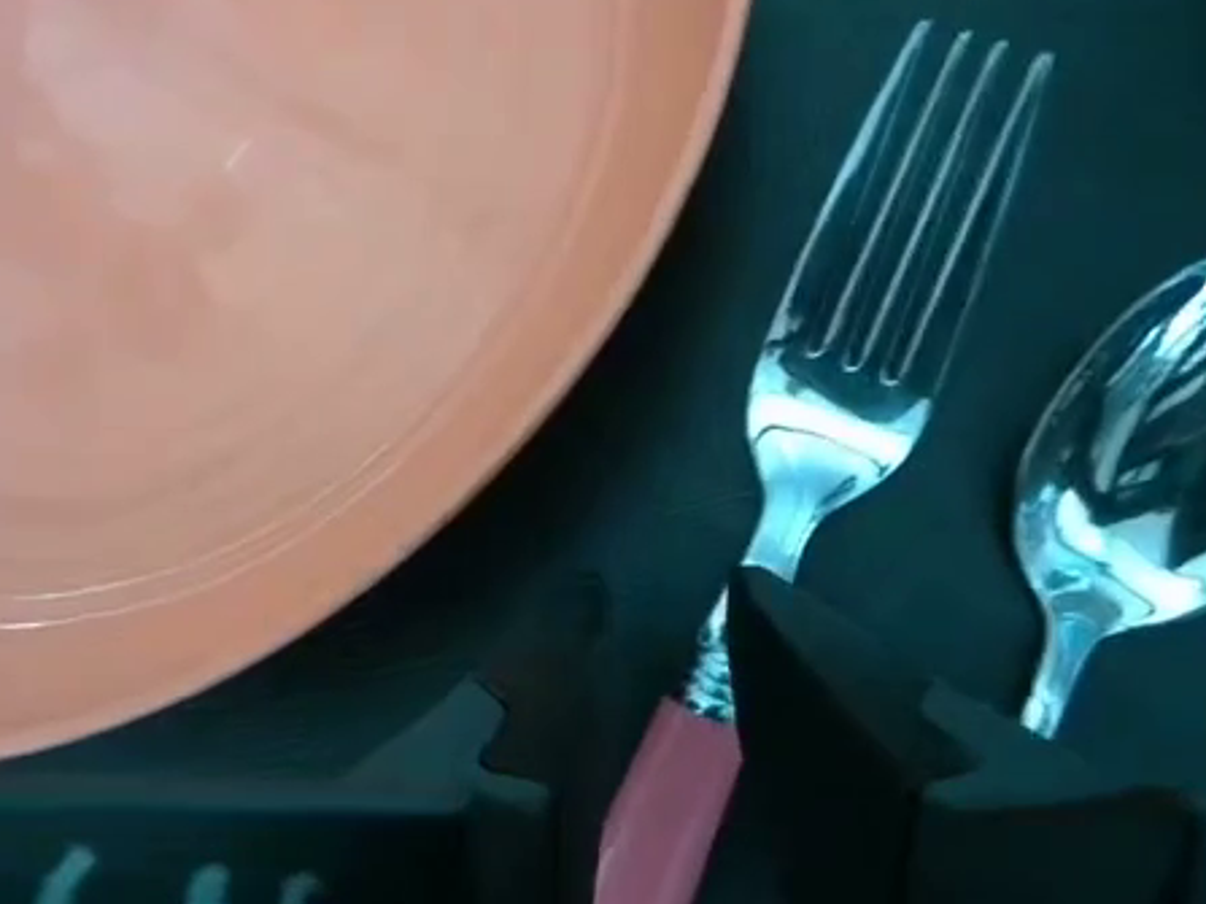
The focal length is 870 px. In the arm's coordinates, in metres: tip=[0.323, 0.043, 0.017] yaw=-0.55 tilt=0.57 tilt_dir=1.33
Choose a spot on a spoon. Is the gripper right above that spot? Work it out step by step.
Spoon: at (1185, 462)
Spot straight below the gripper: (682, 602)
Error right in the picture ≈ 0.072 m
Error up in the picture ≈ 0.019 m
Picture right, in the arm's axes = (cos(yaw), sin(yaw)) = (cos(-0.55), sin(-0.55)) = (0.853, -0.523)
Picture up, in the arm's axes = (-sin(yaw), cos(yaw)) = (0.523, 0.853)
Move = error right * picture right + error up * picture up = 0.072 * (0.853, -0.523) + 0.019 * (0.523, 0.853) = (0.071, -0.021) m
New position = tip + move = (0.323, 0.043) + (0.071, -0.021) = (0.394, 0.022) m
Distance to move = sqrt(0.071^2 + (-0.021)^2) = 0.074 m
Lined up (within 0.02 m)? 0.074 >= 0.02, so no
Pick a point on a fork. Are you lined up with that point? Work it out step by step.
Fork: at (859, 287)
Spot straight below the gripper: (682, 602)
Error right in the picture ≈ 0.029 m
Error up in the picture ≈ 0.049 m
Picture right, in the arm's axes = (cos(yaw), sin(yaw)) = (cos(-0.55), sin(-0.55)) = (0.853, -0.523)
Picture up, in the arm's axes = (-sin(yaw), cos(yaw)) = (0.523, 0.853)
Move = error right * picture right + error up * picture up = 0.029 * (0.853, -0.523) + 0.049 * (0.523, 0.853) = (0.050, 0.027) m
New position = tip + move = (0.323, 0.043) + (0.050, 0.027) = (0.373, 0.070) m
Distance to move = sqrt(0.050^2 + 0.027^2) = 0.057 m
Lined up (within 0.02 m)? 0.057 >= 0.02, so no
